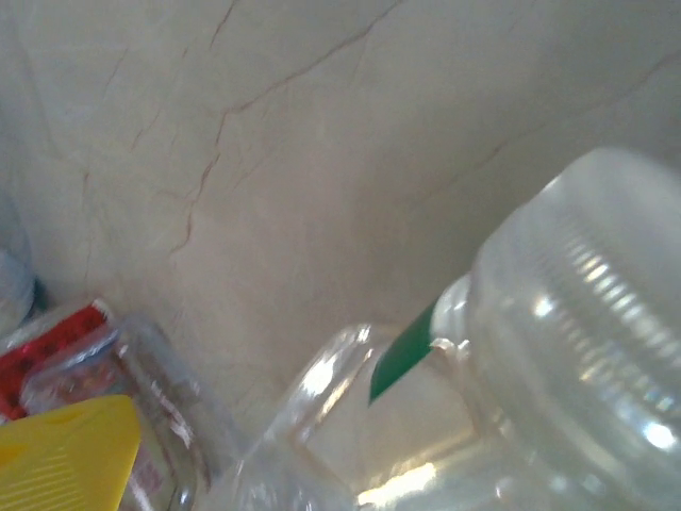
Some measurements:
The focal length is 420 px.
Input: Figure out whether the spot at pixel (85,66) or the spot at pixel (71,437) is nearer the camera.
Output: The spot at pixel (71,437).
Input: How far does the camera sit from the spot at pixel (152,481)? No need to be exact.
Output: 191 mm.
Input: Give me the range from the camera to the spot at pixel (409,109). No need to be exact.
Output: 82 mm.
